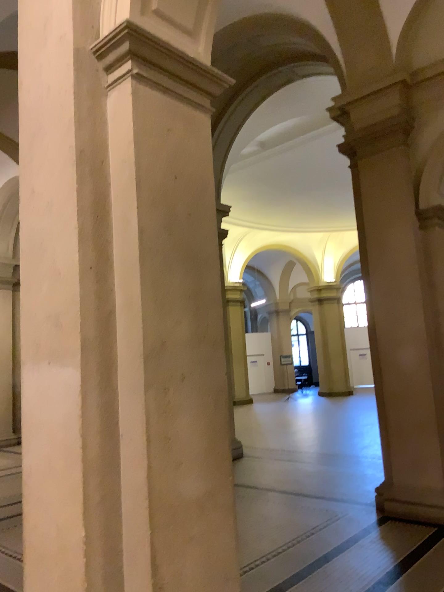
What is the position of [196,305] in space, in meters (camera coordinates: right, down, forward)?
(-0.12, 0.08, 2.36)

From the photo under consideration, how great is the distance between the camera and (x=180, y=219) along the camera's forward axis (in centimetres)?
237

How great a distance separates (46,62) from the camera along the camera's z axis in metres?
2.45

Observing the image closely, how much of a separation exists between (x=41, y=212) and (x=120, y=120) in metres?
0.58

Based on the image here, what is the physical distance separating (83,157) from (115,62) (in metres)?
0.48

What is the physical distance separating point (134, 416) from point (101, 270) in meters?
0.65

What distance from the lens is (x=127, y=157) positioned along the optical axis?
2.26 meters

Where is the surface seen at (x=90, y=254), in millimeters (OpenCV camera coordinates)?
(-579, -156, 2174)

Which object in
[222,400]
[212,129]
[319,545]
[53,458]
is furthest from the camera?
[319,545]

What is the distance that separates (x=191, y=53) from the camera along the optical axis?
8.30 feet

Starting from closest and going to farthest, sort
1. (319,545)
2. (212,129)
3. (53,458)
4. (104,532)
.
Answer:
(104,532) → (53,458) → (212,129) → (319,545)

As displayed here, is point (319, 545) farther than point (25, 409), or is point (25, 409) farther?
point (319, 545)

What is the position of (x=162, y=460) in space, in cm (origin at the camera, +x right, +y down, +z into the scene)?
(-25, 72, 207)

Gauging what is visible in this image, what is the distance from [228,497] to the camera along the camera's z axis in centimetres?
234

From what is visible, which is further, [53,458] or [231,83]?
[231,83]

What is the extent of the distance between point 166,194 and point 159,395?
925 mm

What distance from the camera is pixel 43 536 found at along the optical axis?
2.19m

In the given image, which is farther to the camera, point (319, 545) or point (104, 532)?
point (319, 545)

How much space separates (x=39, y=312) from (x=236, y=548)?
1.45 meters

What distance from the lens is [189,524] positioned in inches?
83.9

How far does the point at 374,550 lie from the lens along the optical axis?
13.5 ft

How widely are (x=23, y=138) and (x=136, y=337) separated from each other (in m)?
1.17

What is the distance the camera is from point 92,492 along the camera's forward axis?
2004 mm
